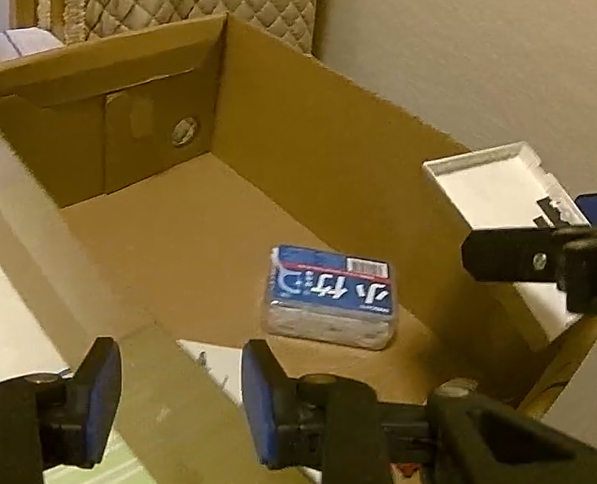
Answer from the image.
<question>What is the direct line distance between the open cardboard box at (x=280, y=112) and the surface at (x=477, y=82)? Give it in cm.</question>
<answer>roughly 47.0 centimeters</answer>
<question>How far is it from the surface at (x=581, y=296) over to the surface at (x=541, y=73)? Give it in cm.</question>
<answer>roughly 66.1 centimeters</answer>
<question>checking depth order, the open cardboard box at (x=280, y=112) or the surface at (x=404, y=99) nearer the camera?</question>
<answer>the open cardboard box at (x=280, y=112)</answer>
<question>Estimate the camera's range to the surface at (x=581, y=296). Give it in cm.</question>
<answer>roughly 15.3 centimeters</answer>
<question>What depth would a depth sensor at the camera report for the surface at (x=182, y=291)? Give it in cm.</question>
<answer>roughly 39.1 centimeters</answer>
